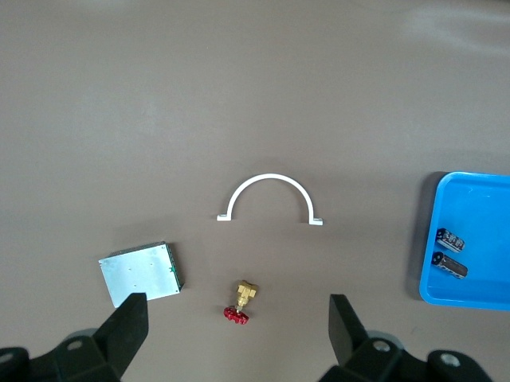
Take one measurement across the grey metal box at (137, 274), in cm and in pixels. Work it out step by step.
Physical size ≈ 13.7 cm
Opposite edges: (105, 282), (176, 265)
Size in the image = √((176 - 105)² + (282 - 265)²) = 73 px
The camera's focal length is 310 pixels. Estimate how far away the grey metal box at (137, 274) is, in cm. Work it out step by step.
Depth = focal length × physical size / size in the image = 310 × 13.7 / 73 = 58.2 cm
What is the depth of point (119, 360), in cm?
12.4
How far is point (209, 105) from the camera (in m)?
0.57
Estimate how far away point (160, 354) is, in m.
0.63
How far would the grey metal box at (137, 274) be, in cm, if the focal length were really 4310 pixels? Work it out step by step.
Depth = focal length × physical size / size in the image = 4310 × 13.7 / 73 = 808.9 cm
